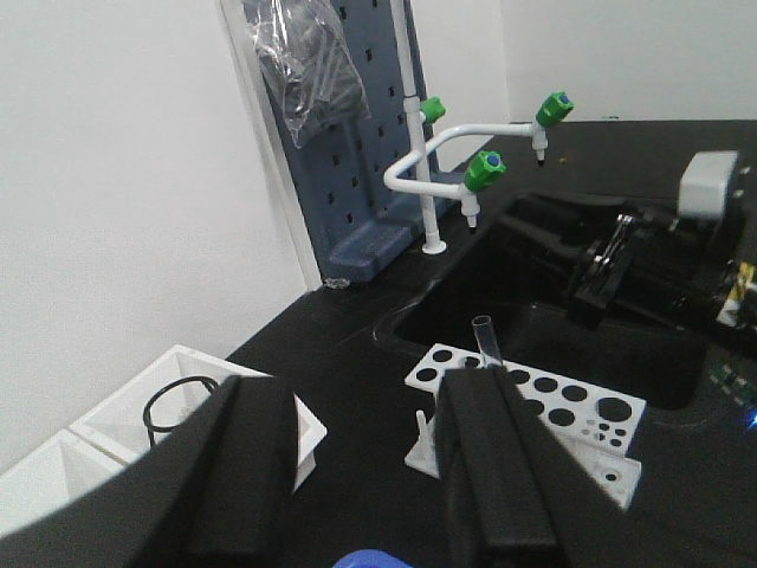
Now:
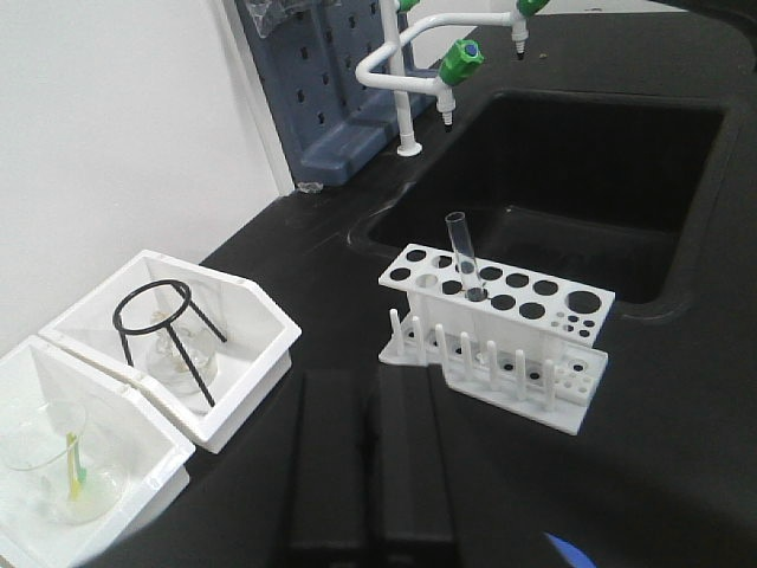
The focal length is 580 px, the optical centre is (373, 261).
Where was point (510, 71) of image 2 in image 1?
[531, 176]
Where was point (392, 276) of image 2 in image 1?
[418, 376]
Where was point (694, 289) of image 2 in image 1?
[727, 396]
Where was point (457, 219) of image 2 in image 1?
[483, 323]
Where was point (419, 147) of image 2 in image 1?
[444, 245]
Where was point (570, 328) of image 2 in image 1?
[602, 436]
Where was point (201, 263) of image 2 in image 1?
[229, 357]
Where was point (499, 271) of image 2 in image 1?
[527, 374]
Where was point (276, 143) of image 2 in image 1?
[306, 241]
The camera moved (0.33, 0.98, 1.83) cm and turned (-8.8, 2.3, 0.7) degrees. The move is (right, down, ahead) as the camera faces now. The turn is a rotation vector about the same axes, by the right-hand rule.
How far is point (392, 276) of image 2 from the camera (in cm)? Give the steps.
Same point in image 1: (418, 376)
Lens distortion: small
Without the rotation = (418, 376) rotated by (8.8, -2.3, -0.7) degrees = (395, 285)
Disparity in y = 285 - 276 = 9 px, too small to triangulate
Estimated depth ≈ 62.6 cm
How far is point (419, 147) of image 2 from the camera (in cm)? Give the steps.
Same point in image 1: (444, 245)
Lens distortion: small
Without the rotation = (444, 245) rotated by (8.8, -2.3, -0.7) degrees = (421, 154)
Disparity in y = 154 - 147 = 7 px, too small to triangulate
Estimated depth ≈ 102.1 cm
